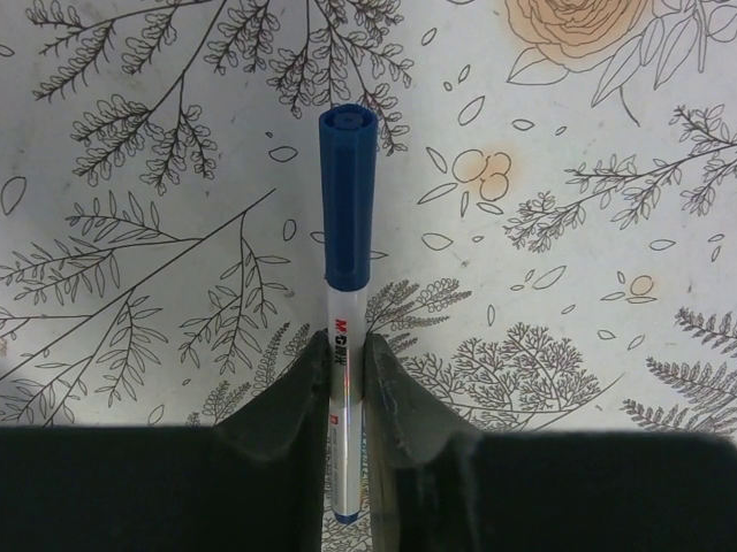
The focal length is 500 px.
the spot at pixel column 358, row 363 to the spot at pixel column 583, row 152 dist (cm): 8.6
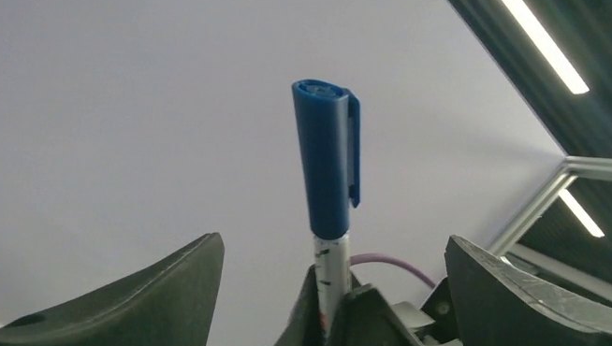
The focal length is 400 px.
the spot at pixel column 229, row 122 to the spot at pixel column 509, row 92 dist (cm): 56.7
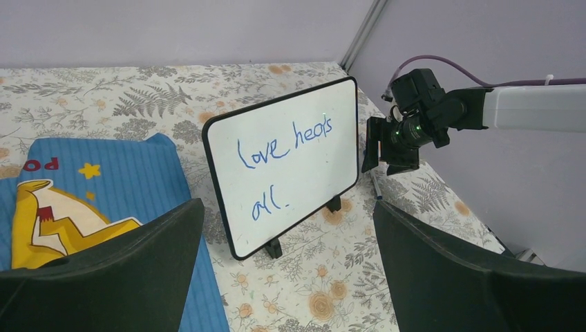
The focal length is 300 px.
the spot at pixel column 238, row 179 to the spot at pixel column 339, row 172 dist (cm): 21.8
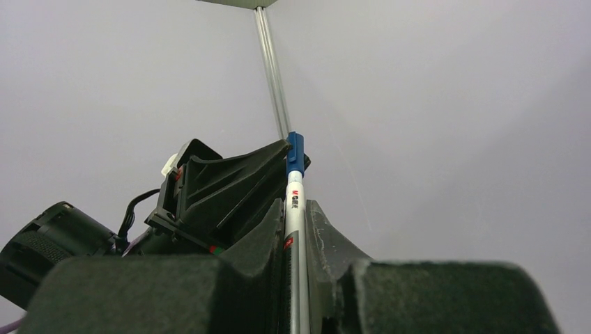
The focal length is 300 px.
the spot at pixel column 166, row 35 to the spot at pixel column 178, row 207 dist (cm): 71.7
